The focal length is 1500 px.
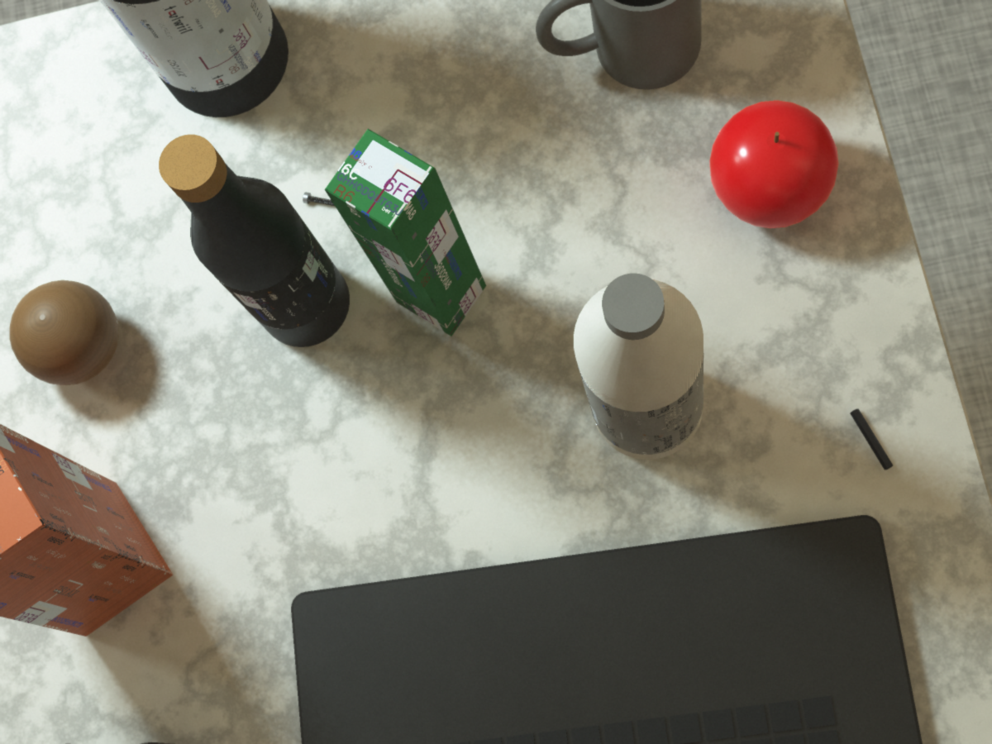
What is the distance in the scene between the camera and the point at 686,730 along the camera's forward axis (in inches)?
33.76

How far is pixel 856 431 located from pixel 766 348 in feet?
0.243

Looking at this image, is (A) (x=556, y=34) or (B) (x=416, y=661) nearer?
(B) (x=416, y=661)

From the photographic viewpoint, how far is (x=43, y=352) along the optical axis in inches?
36.24

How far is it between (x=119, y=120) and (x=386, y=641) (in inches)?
15.93

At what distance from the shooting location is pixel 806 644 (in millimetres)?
862

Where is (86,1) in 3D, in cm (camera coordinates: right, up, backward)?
(-57.0, 51.6, -209.1)

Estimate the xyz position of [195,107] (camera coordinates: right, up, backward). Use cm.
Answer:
(-20.1, 17.7, -100.6)

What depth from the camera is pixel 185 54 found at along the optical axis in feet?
3.037

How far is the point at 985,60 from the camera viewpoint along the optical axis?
189.5cm

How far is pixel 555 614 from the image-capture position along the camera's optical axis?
2.905ft

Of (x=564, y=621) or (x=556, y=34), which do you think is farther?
(x=556, y=34)

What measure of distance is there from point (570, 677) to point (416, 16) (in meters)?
0.451

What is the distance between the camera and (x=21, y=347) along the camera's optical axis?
3.035ft

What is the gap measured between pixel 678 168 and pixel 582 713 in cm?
34.7

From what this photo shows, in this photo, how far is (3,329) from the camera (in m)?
0.994
